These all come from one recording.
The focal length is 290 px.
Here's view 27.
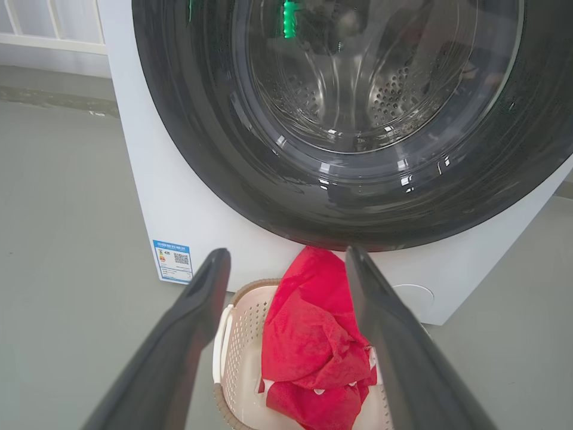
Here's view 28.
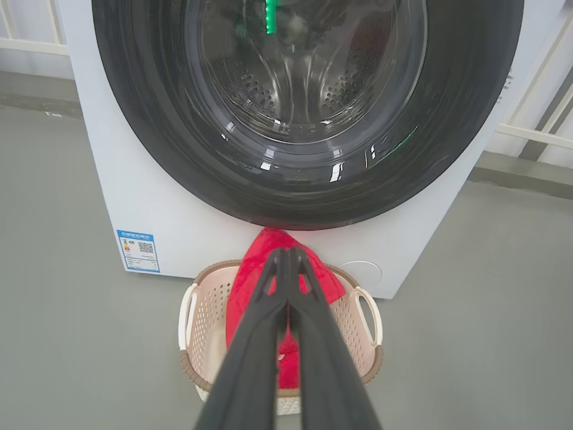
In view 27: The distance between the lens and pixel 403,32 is 30.4 centimetres.
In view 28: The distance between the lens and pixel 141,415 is 42.2 centimetres.
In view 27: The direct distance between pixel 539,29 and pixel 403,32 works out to 12.3 centimetres.
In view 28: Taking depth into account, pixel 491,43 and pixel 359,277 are 43.2 centimetres apart.
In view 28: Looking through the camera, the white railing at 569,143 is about 130.1 centimetres away.
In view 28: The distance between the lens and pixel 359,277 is 58.8 centimetres.
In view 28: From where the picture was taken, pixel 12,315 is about 50.5 centimetres away.
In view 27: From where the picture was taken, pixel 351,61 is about 33.5 centimetres away.
